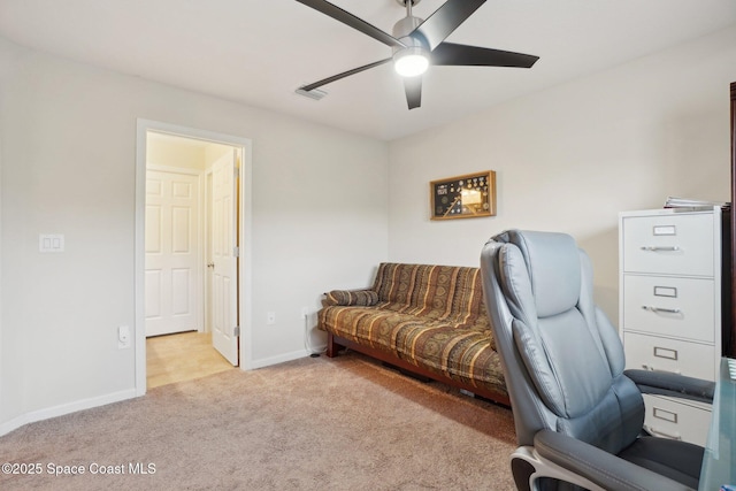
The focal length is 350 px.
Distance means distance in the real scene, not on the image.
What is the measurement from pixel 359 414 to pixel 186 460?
101 centimetres

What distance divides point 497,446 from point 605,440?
0.97 m

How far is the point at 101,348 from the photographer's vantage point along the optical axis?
245cm

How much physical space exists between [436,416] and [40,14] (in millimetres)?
3238

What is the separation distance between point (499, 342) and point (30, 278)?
2764 mm

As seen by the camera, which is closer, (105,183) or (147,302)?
(105,183)

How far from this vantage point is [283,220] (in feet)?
11.0

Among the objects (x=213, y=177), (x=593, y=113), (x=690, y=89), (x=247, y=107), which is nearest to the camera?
(x=690, y=89)

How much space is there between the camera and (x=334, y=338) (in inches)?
135

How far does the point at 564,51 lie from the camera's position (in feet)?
7.28

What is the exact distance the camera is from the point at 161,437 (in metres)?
2.03

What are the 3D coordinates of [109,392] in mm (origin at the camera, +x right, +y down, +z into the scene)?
(-1832, 1045, 2473)

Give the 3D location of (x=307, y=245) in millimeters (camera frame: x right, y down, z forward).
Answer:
(-612, 0, 3533)

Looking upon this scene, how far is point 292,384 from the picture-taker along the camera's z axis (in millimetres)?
2797

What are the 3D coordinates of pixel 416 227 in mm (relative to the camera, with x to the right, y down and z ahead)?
(545, -205, 3885)

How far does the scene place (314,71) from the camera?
248cm

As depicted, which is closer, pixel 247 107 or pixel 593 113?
pixel 593 113

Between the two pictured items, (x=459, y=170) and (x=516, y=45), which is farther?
(x=459, y=170)

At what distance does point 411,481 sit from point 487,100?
2858mm

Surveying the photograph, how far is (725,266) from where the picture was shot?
6.04ft

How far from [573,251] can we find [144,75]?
2984 millimetres

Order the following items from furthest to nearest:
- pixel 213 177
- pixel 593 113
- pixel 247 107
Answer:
pixel 213 177 > pixel 247 107 > pixel 593 113

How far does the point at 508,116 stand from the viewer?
9.96 ft
